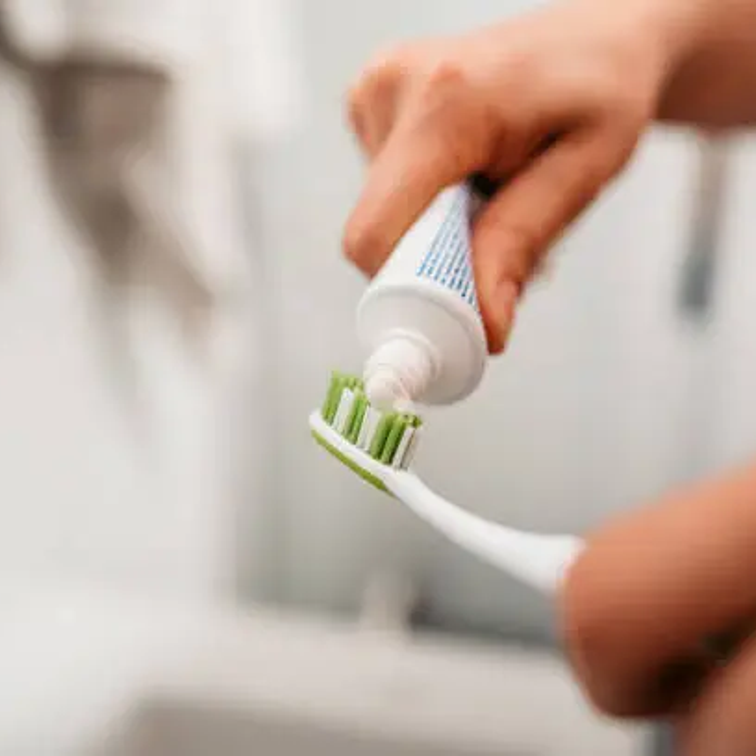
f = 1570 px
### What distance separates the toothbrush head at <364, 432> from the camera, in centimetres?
approximately 42.1 cm

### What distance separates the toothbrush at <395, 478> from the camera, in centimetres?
approximately 41.0 cm

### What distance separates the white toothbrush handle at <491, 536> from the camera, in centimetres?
approximately 37.8 cm

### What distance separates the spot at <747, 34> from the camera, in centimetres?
approximately 50.3 cm

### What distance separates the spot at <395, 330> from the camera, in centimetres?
approximately 42.5 cm

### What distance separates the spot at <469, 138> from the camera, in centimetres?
approximately 47.1 cm

